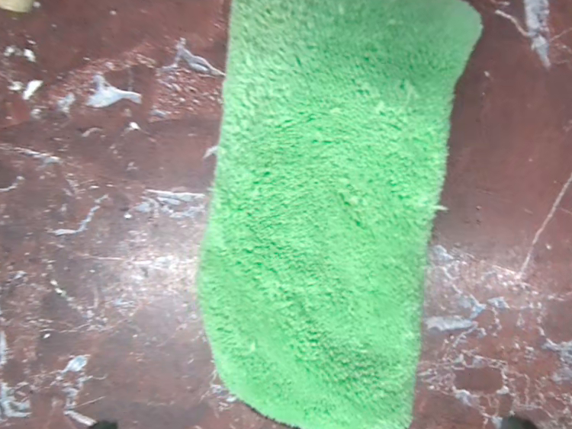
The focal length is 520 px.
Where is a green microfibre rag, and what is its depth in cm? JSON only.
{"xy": [346, 49], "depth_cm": 15.8}
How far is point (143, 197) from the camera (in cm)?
24.4
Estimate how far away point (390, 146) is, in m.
0.158
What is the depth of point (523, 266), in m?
0.220
